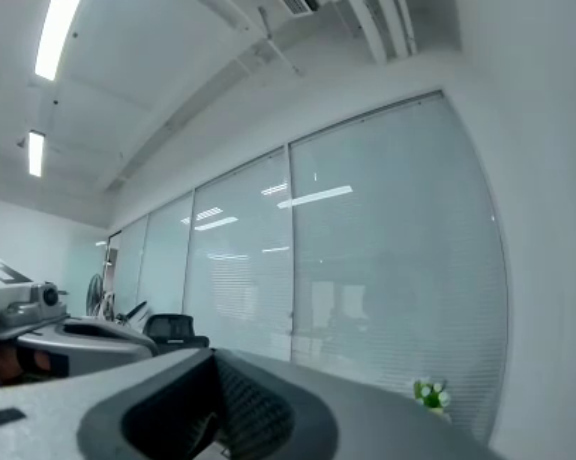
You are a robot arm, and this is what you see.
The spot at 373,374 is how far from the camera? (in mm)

About 903mm.

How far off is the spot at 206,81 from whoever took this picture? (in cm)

About 189.7cm.

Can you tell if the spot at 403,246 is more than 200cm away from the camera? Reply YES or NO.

NO.

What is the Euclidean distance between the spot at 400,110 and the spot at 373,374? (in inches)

About 55.8in.

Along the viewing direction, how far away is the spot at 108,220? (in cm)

About 336.7cm.

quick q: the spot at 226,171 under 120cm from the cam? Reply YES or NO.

NO.

